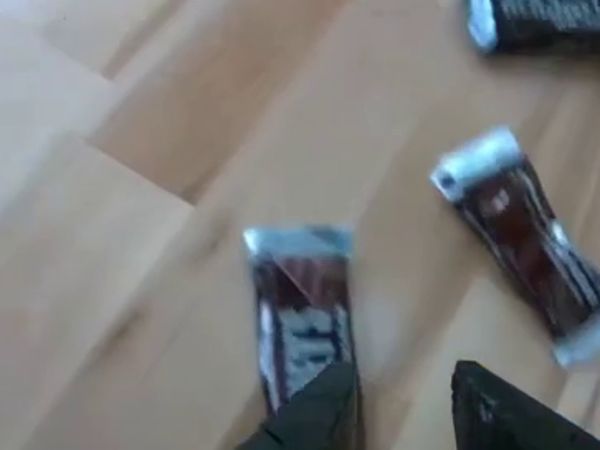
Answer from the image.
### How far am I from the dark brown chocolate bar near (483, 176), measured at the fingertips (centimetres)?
My estimate: 9.4 cm.

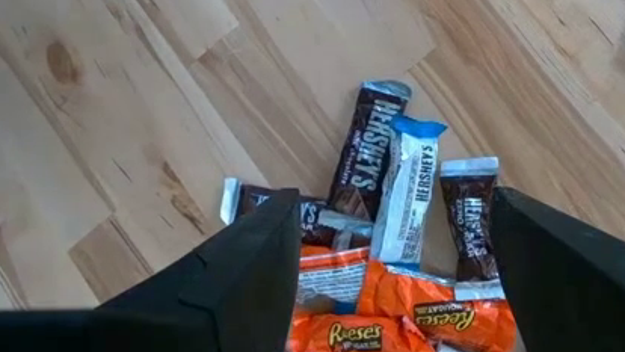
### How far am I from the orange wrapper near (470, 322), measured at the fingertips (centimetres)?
My estimate: 17.8 cm.

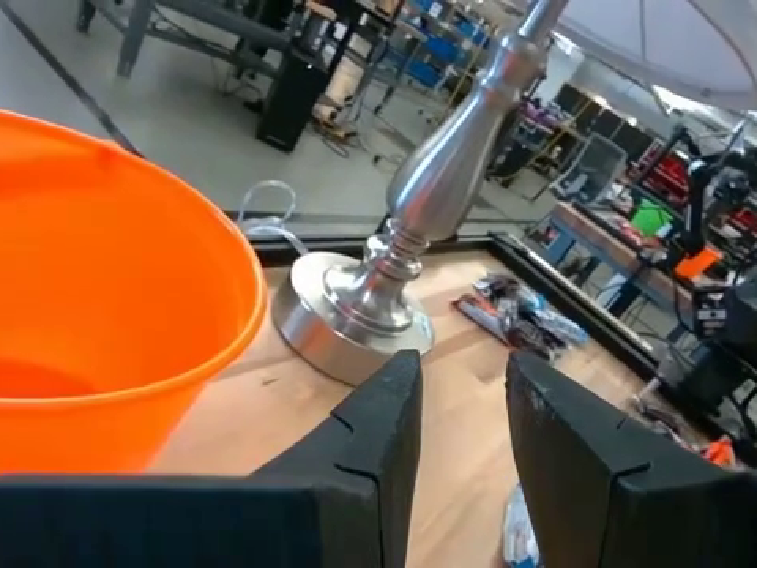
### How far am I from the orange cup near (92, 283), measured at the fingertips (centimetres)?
My estimate: 20.4 cm.

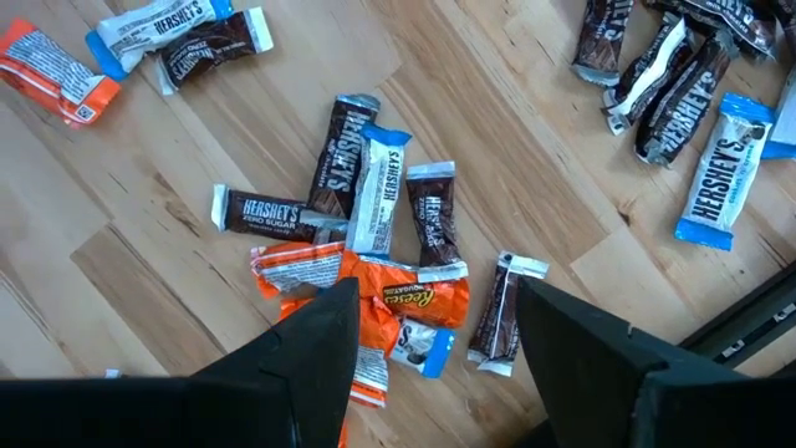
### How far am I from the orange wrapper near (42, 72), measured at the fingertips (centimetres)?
My estimate: 30.0 cm.

